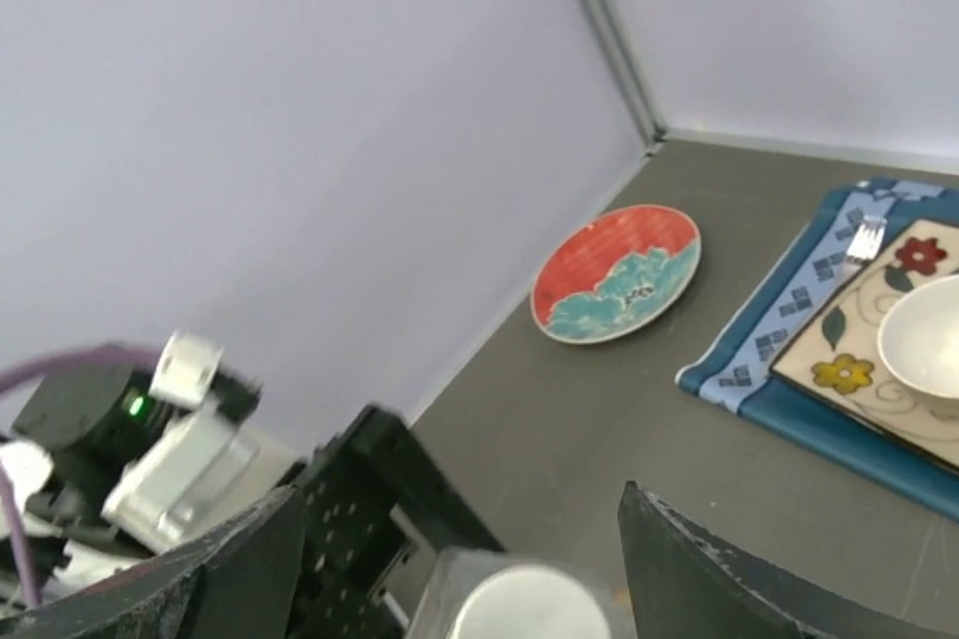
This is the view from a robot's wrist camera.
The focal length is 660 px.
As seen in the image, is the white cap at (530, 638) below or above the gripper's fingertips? below
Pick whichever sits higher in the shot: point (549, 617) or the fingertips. the fingertips
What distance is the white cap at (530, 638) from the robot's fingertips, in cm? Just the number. 7.0
